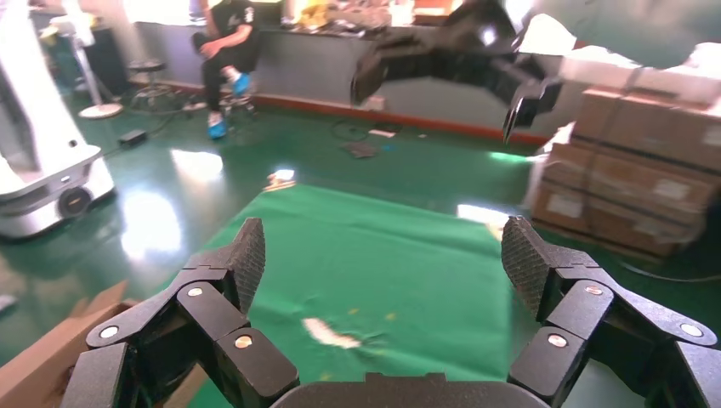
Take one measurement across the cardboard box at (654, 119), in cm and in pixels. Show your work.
Physical span ≈ 24.7 cm
Edges: (646, 156), (660, 96)
Span in pixels = √((660 − 646)² + (156 − 96)²) = 62 px
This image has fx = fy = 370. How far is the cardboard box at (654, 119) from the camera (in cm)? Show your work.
Distance = focal length × physical span ÷ span in pixels = 370 × 24.7 ÷ 62 = 147.4 cm
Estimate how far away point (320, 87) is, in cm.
324.9
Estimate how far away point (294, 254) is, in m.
0.72
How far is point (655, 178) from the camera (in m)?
1.55
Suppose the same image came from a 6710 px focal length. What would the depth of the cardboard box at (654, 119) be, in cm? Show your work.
Distance = focal length × physical span ÷ span in pixels = 6710 × 24.7 ÷ 62 = 2673.2 cm
